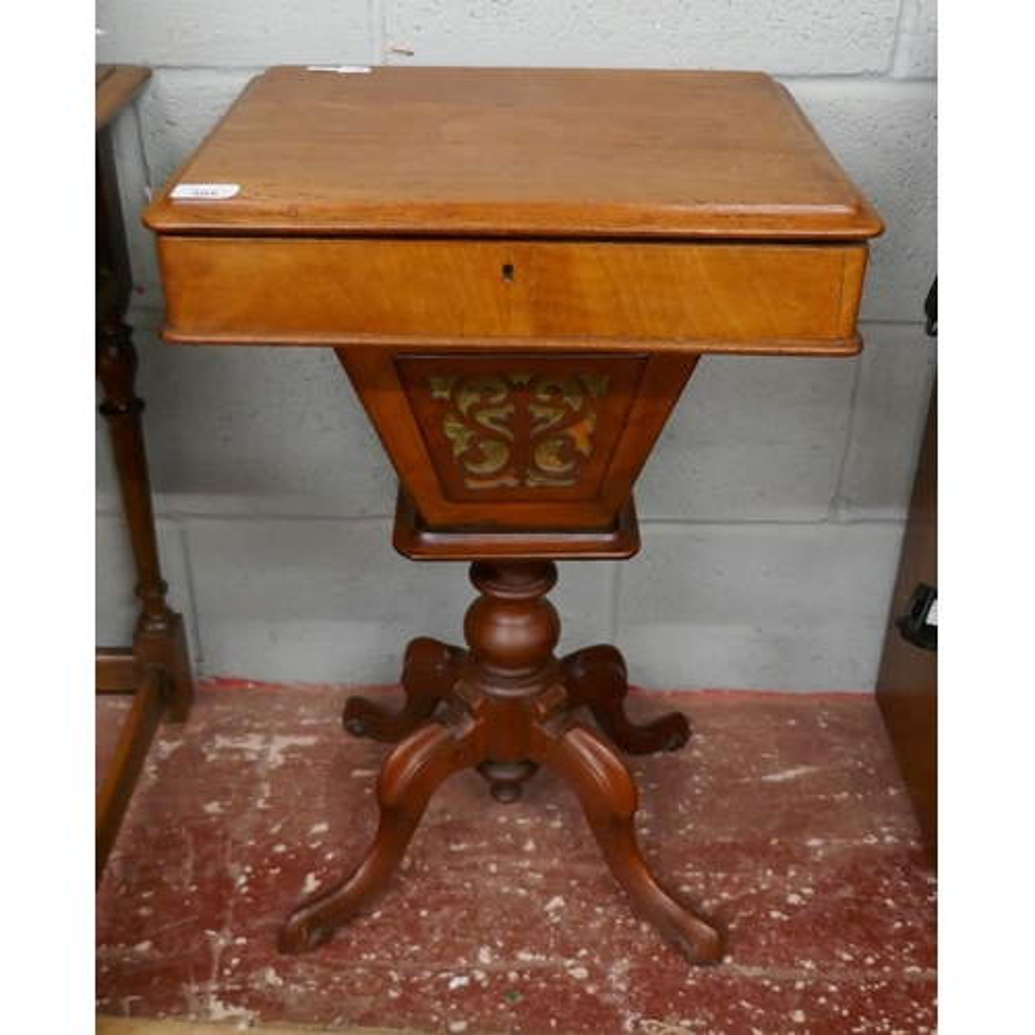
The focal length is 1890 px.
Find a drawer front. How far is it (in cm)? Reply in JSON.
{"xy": [514, 294], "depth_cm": 136.7}
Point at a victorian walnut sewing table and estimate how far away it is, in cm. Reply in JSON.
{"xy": [512, 361], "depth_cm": 148.9}
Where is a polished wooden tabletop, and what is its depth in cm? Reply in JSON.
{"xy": [520, 160], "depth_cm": 143.3}
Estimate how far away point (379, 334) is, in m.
1.384
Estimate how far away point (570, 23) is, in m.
1.777
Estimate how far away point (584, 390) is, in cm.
151.7
